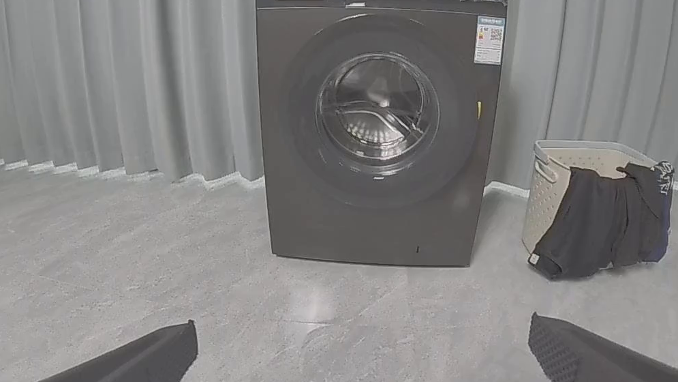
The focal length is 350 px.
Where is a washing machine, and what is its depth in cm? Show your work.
Position in the image: (380, 52)
Endpoints: (259, 105), (494, 112)
Size in the image = √((494 - 259)² + (112 - 105)²) = 235 px
True size ≈ 58.7 cm
Depth = focal length × true size / size in the image = 350 × 58.7 / 235 = 87.4 cm
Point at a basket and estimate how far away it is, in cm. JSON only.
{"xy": [548, 158], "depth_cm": 94.7}
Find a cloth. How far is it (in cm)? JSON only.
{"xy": [608, 220], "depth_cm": 82.9}
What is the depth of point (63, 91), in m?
1.385
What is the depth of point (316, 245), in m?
1.007
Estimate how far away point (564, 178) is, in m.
0.873
